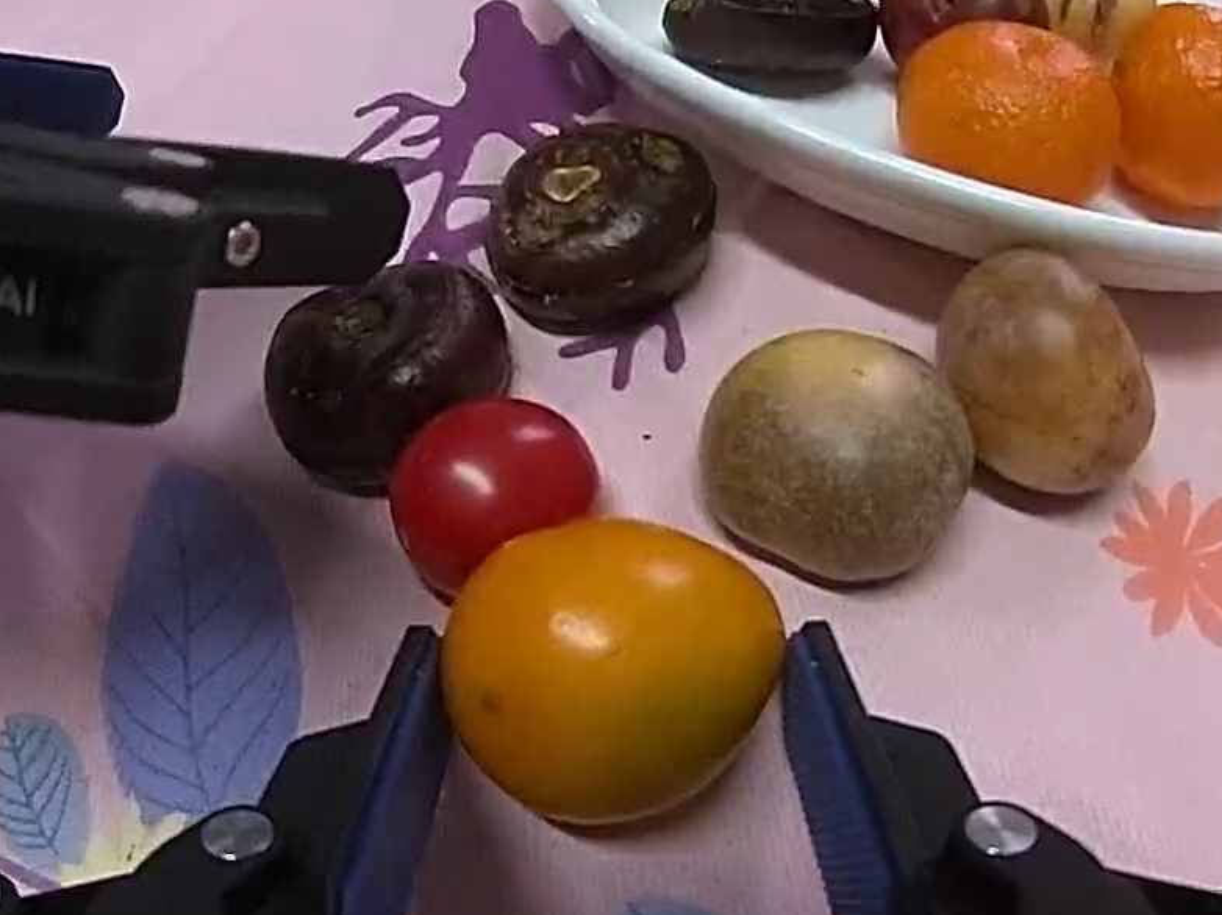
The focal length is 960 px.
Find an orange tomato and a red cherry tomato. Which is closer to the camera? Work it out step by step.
Orange tomato: pixel (610, 667), depth ≈ 10.3 cm
Red cherry tomato: pixel (491, 481), depth ≈ 13.1 cm
Depths: 10.3 < 13.1
Closer to the camera: orange tomato
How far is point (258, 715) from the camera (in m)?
0.13
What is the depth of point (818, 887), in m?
0.11
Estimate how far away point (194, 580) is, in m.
0.14
